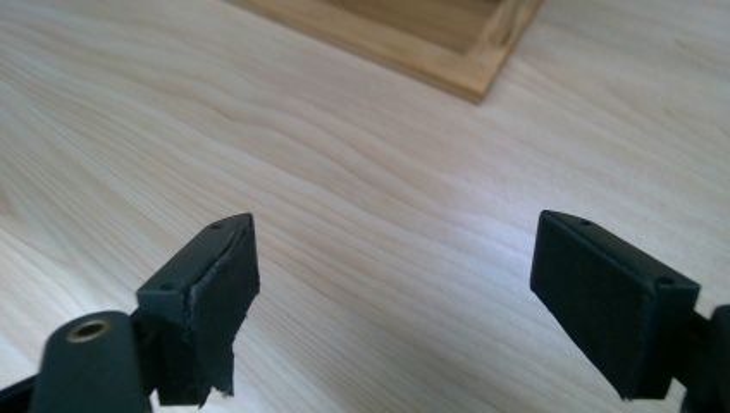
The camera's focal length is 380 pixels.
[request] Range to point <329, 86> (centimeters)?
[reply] Somewhere near 22 centimeters.
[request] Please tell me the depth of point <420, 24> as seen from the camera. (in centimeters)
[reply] It's roughly 23 centimeters from the lens.
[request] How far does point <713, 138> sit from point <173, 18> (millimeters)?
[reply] I'd say 329 millimeters.
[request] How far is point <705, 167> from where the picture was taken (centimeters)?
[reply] Looks like 18 centimeters.
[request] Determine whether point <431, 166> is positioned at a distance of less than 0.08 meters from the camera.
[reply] No
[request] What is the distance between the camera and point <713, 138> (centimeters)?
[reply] Roughly 19 centimeters from the viewpoint.
